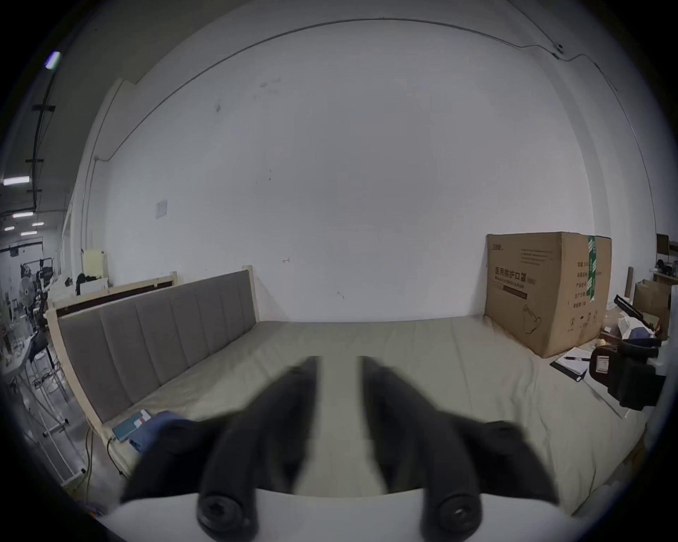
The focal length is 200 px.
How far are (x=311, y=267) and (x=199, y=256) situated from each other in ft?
3.107

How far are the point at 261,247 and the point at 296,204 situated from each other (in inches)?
14.29

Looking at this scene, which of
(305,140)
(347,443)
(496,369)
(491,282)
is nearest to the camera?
(347,443)

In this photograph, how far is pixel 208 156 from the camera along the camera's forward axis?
1.219 meters

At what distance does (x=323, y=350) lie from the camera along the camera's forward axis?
2.794 ft

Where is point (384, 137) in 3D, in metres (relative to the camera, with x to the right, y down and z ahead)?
(0.274, -0.812, 1.020)

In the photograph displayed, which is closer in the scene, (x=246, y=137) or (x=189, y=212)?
(x=246, y=137)

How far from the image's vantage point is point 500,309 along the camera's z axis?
858 mm

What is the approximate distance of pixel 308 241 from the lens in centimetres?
119.0

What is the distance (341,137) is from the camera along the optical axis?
1.065 meters

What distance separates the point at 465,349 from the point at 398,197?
2.829 feet

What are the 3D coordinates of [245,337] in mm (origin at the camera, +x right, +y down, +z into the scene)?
(-526, 367, 1011)

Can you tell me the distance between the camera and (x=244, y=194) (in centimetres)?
121.5

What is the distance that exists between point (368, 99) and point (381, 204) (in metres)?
0.754

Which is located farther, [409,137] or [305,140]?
[305,140]

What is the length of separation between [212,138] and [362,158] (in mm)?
1265

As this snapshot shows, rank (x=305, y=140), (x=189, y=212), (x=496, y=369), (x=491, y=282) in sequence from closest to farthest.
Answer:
(x=496, y=369), (x=491, y=282), (x=305, y=140), (x=189, y=212)

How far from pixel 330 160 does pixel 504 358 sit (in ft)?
4.418

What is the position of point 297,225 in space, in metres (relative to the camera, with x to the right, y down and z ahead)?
(-0.255, -0.283, 1.189)

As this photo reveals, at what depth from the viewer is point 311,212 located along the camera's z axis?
45.81 inches

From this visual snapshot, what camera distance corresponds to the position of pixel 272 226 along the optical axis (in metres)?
1.214

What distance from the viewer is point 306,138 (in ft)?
3.612

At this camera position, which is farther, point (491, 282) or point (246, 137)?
point (246, 137)
